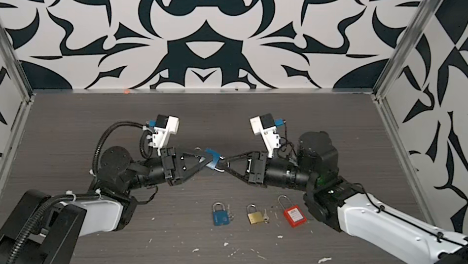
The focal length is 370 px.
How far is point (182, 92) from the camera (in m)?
1.287
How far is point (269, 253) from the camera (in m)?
0.909
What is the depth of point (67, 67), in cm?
120.5
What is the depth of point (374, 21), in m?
1.094
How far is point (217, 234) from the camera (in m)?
0.934
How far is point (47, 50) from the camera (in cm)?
115.0
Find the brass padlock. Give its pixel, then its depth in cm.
(254, 216), 96.5 cm
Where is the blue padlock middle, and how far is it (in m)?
(221, 217), 0.950 m
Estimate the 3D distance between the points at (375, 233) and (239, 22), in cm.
71.5
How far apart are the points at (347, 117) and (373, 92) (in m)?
0.156
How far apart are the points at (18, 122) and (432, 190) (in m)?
1.261
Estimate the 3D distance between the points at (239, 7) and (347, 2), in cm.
29.9
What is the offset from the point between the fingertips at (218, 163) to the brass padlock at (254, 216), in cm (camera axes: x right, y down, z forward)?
11.0, 15.2, 18.8
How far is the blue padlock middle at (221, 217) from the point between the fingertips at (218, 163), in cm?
23.1
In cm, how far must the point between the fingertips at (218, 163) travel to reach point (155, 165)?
13.1
